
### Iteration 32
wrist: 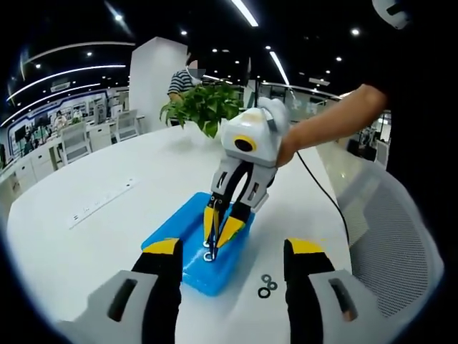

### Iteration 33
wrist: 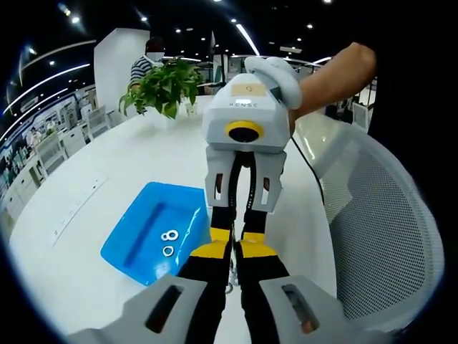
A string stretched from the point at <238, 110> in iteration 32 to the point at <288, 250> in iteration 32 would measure 66.5 cm.
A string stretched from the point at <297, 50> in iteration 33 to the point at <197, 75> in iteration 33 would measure 566.6 cm.
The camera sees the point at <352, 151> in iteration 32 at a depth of 379.1 cm.
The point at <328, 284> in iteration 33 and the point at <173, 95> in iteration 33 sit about 72.2 cm from each other.
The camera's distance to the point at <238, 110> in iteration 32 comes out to 66.2 cm.
